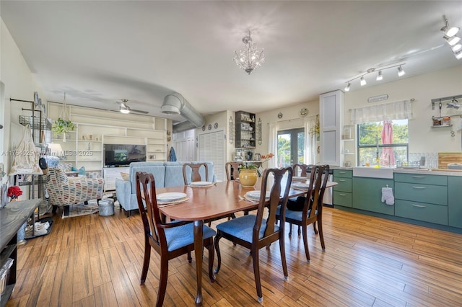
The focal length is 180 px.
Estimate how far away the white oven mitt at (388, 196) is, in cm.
326.8
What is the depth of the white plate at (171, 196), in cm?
159.1
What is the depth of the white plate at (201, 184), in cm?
230.8
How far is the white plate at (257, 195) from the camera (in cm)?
160.2
